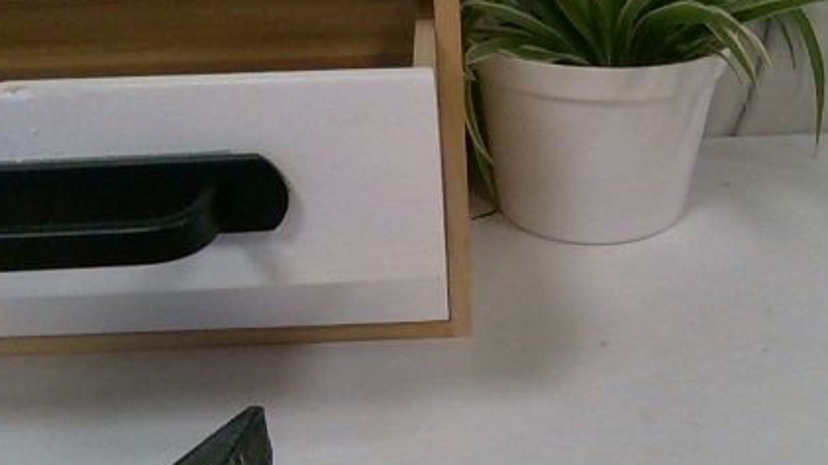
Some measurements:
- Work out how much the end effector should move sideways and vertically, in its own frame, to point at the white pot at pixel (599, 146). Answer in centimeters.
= 4.6 right and 11.8 down
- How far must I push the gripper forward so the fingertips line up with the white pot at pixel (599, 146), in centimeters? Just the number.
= 38.0
